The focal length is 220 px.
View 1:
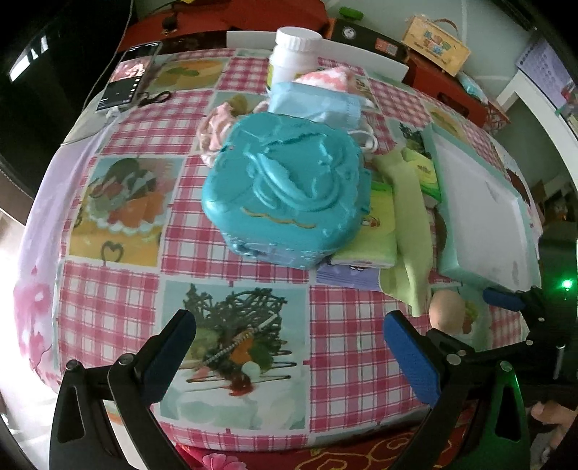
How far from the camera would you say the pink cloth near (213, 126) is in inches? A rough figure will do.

7 in

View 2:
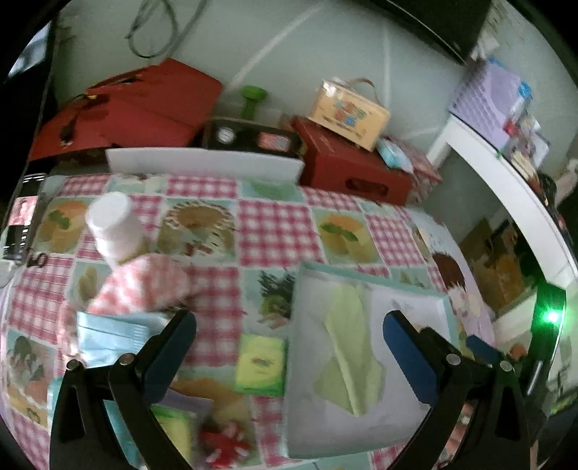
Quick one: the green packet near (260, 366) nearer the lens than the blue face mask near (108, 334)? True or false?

false

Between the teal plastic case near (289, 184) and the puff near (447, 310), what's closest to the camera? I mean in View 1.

the teal plastic case

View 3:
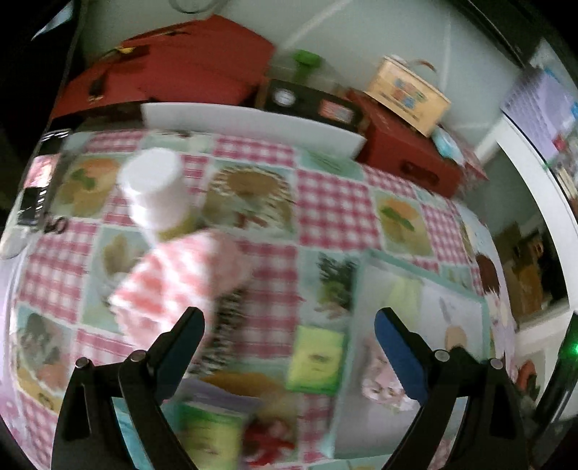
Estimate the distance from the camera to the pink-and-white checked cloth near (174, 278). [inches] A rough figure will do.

5 in

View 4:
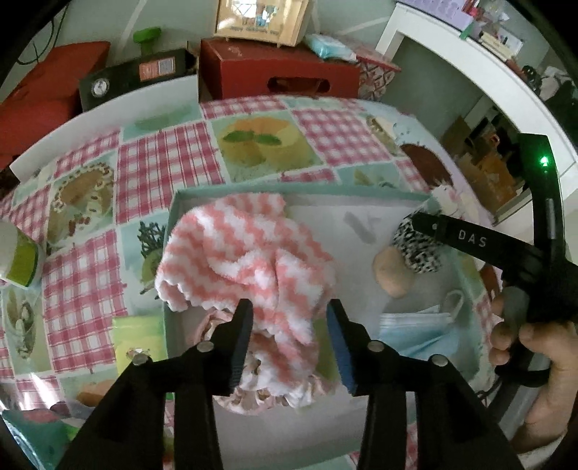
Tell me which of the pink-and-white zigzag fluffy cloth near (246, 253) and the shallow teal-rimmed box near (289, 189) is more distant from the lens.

the shallow teal-rimmed box

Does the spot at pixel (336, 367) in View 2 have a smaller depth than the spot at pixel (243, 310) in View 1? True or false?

false

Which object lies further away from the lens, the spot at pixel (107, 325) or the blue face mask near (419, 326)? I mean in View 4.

the blue face mask near (419, 326)

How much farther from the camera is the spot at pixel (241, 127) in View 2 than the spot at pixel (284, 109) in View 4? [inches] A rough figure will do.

3 in

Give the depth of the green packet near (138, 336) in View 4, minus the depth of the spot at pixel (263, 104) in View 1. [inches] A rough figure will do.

-2 in

